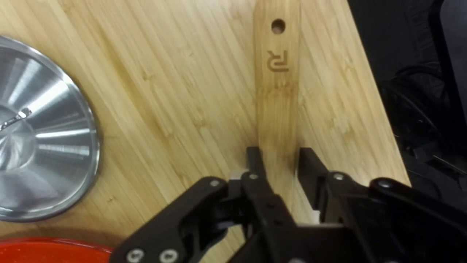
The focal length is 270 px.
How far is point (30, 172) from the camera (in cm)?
17.2
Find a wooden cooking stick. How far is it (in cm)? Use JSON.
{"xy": [276, 16], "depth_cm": 13.7}
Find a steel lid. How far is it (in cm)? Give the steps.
Position in the image: (49, 141)
Endpoints: (49, 59), (49, 217)
Size in pixels = 217 - 59 = 158 px
True size ~ 10.4 cm
Depth = focal length * true size / size in pixels = 270 * 10.4 / 158 = 17.8 cm
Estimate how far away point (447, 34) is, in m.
0.245
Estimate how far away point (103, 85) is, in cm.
16.4
